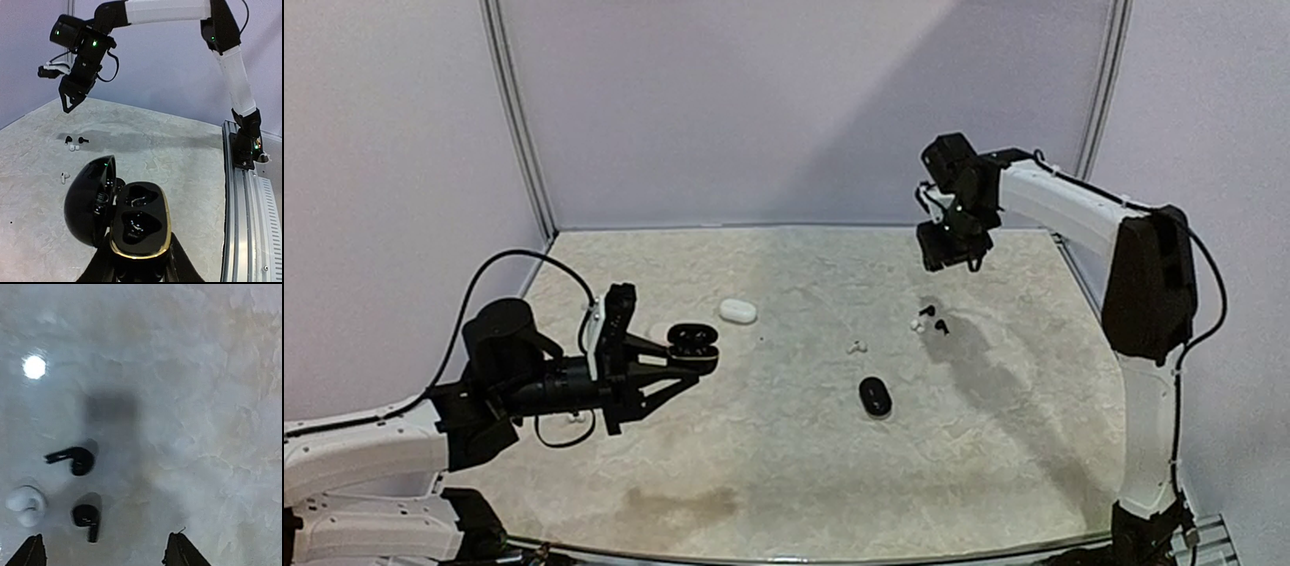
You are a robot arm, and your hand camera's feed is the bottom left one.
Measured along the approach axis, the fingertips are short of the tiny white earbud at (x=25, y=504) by 7.8 centimeters.
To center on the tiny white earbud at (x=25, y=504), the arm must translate left.
